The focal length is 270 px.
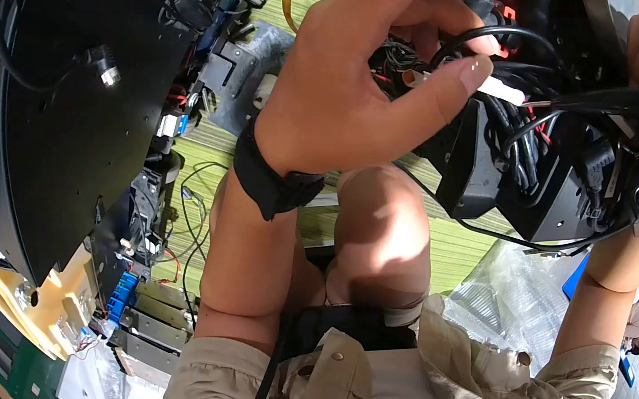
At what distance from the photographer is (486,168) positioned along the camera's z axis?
5.63 inches

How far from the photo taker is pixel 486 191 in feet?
0.501

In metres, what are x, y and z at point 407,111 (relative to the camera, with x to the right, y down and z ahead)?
(0.031, -0.031, 0.089)

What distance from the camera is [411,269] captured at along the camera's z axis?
295 millimetres

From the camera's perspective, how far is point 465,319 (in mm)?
939

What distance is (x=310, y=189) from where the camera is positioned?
14.5 centimetres

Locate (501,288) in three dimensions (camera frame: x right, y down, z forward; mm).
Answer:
(716, 376, 864)

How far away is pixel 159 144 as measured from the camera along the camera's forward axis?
50.7cm

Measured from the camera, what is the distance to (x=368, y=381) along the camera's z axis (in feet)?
0.582

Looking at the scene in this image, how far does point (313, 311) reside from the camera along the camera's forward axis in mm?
362

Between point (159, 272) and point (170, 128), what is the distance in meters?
0.768

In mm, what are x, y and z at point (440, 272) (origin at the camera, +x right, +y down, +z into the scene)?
(502, 321, 1039)

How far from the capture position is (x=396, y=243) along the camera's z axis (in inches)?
10.93

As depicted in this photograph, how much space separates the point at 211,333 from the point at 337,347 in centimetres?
10.9
